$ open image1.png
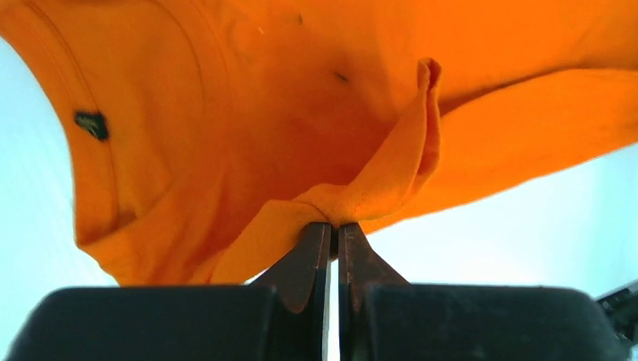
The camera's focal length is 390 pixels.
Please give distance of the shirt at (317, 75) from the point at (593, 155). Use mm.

286 millimeters

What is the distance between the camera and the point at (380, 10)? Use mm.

269 millimeters

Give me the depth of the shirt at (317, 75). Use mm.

270 millimeters

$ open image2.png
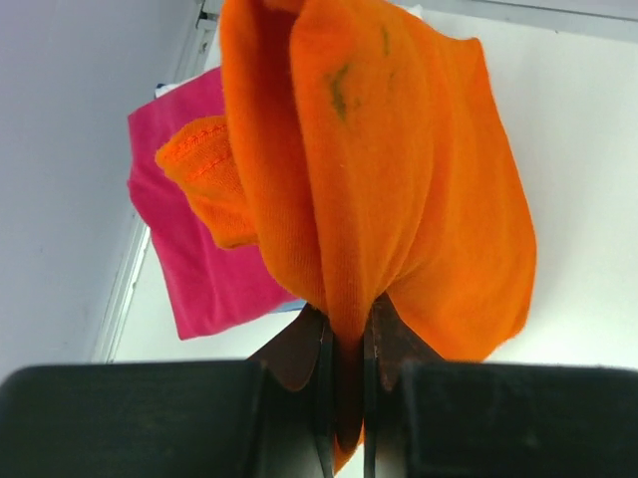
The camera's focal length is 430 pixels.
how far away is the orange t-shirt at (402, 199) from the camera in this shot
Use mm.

121 millimeters

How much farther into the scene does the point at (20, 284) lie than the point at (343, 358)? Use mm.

351 millimeters

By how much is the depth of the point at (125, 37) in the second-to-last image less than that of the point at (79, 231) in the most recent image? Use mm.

254 millimeters

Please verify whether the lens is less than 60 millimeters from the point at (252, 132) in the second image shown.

no

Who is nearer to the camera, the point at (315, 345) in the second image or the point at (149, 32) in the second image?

the point at (315, 345) in the second image

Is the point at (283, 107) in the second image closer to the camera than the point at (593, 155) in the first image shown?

yes

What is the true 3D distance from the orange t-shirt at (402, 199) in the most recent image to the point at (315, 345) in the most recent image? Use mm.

52 millimeters

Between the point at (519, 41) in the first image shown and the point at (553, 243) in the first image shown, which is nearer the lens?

the point at (519, 41) in the first image shown

